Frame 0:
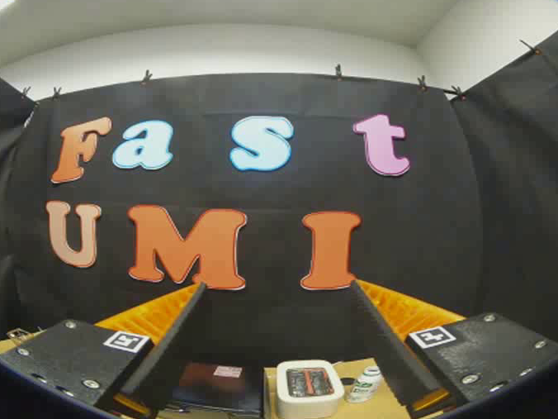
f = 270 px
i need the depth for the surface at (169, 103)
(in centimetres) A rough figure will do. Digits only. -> 97
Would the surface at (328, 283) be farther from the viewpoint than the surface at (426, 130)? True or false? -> false
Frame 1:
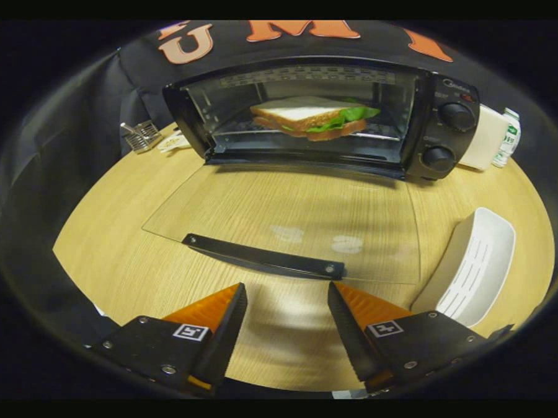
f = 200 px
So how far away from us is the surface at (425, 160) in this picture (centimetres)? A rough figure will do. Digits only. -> 19
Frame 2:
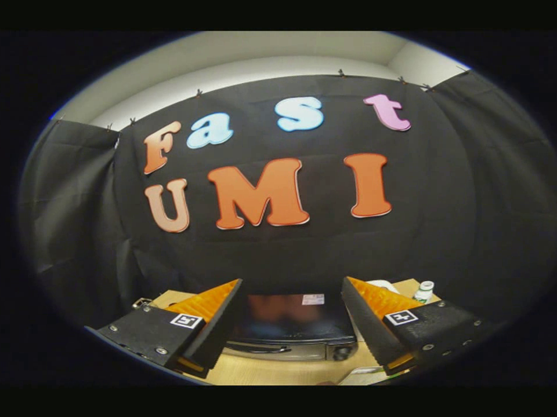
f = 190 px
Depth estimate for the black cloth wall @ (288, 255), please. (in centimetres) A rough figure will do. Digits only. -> 85
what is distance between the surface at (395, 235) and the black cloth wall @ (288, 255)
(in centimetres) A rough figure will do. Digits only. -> 52
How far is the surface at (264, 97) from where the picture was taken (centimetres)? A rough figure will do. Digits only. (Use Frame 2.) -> 80
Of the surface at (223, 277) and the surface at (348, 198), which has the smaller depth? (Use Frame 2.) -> surface at (348, 198)
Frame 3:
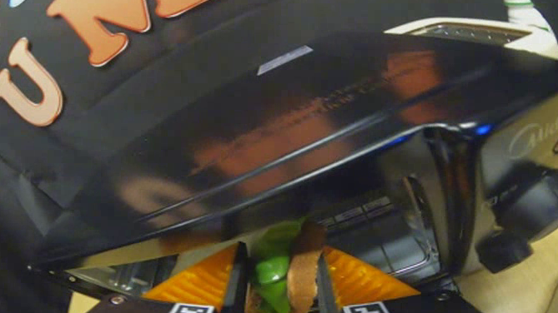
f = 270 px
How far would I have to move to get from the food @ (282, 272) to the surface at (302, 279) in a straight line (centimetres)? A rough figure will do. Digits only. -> 1
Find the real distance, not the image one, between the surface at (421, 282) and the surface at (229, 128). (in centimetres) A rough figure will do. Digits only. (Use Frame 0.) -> 98
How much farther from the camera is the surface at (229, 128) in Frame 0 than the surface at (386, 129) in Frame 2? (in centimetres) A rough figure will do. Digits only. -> 23
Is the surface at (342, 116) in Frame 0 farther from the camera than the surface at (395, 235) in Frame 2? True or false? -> true
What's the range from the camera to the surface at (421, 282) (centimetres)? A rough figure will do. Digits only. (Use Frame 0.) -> 89
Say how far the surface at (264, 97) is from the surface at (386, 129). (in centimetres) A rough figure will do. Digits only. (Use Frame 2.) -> 62
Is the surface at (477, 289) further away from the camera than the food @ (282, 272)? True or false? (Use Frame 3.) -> true
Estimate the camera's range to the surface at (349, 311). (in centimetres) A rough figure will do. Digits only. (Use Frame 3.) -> 7
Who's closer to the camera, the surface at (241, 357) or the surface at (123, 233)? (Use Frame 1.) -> surface at (241, 357)
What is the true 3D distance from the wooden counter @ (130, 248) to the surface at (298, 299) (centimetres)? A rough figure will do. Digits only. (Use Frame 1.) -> 28
